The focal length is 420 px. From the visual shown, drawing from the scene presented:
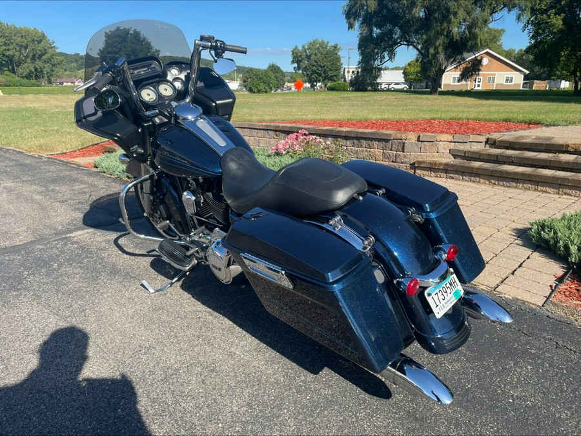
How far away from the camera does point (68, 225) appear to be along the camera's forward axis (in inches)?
198

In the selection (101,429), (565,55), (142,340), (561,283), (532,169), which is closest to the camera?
(101,429)

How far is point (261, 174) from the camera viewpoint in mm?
2717

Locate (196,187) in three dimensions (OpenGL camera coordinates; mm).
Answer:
(-699, 226, -3154)

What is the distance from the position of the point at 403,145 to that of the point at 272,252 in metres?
5.53

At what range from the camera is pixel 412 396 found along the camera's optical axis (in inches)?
88.3

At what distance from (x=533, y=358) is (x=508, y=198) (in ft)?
12.2

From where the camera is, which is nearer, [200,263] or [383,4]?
[200,263]

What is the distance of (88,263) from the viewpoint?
13.0 ft

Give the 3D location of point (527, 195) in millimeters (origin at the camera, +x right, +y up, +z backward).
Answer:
(3295, 314, -5883)

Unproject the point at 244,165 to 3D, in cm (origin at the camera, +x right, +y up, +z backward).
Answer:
(-30, 34, -279)

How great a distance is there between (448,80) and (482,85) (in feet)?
26.0

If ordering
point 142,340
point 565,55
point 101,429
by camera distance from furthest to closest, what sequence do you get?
1. point 565,55
2. point 142,340
3. point 101,429

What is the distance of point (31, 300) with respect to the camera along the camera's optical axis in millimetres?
3320

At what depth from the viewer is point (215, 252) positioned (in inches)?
109

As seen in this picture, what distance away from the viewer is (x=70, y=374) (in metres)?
2.48

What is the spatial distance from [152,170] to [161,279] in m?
0.94

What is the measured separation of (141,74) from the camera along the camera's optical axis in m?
3.38

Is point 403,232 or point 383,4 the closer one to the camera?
point 403,232

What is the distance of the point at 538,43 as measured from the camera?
33.5m

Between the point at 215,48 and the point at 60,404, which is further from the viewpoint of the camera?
the point at 215,48

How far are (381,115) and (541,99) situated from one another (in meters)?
14.5

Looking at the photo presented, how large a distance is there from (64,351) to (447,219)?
2498 mm
